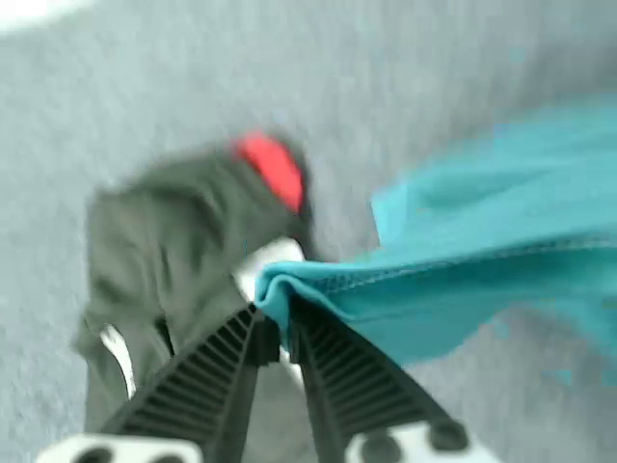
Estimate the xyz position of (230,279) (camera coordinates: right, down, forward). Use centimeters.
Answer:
(-4.3, 3.2, 26.8)

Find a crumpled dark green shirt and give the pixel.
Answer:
(154, 250)

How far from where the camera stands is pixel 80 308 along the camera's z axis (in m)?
0.335

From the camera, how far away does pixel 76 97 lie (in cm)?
37.2

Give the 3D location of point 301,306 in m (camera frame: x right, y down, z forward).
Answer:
(0.000, 0.023, 0.128)

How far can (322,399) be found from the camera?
0.296ft

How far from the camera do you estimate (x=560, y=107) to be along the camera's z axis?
0.844ft

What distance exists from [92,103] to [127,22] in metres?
0.073

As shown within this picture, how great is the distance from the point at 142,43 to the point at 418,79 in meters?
0.225

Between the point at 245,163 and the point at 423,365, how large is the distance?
0.548ft

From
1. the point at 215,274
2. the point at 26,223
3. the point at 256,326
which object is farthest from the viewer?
the point at 26,223

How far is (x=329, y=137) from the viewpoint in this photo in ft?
0.961

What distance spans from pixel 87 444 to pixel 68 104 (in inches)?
14.51

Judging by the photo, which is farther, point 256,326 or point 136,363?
point 136,363

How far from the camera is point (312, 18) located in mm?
308

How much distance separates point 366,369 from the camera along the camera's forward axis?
96 millimetres

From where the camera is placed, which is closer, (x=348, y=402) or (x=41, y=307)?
(x=348, y=402)

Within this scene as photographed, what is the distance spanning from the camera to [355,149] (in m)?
0.286
